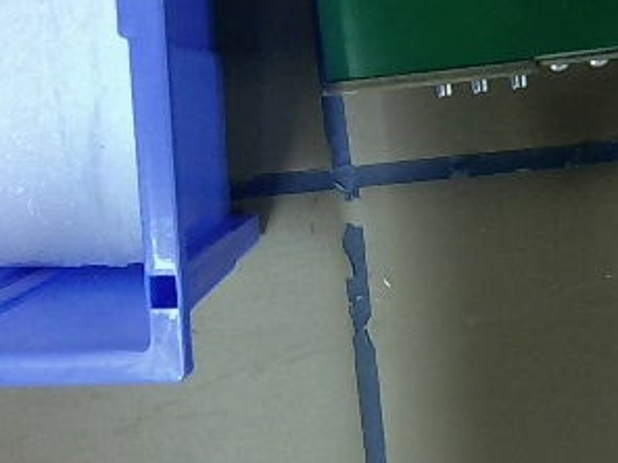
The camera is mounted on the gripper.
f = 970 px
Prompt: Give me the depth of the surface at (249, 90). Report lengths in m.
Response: approx. 0.438m

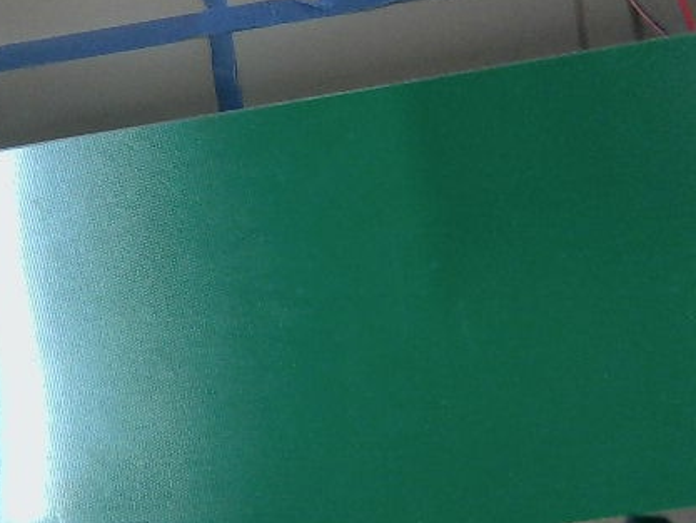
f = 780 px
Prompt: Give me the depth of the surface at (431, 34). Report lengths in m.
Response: approx. 0.304m

